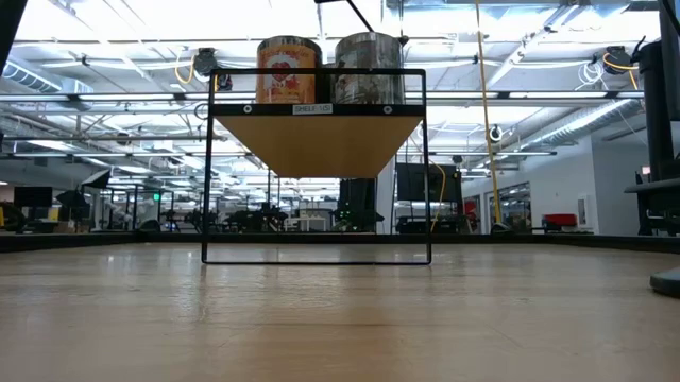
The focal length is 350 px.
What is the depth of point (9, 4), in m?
0.405
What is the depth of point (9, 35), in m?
0.414
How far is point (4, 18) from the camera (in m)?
0.403
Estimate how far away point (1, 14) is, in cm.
39.8
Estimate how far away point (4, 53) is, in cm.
41.4
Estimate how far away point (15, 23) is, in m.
0.420
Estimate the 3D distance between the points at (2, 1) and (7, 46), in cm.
4.9
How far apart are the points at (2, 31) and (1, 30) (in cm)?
0.2
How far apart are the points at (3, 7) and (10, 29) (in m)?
0.024
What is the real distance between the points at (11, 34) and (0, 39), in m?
0.018
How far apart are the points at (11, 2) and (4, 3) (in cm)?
1.0
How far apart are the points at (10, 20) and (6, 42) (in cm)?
2.6
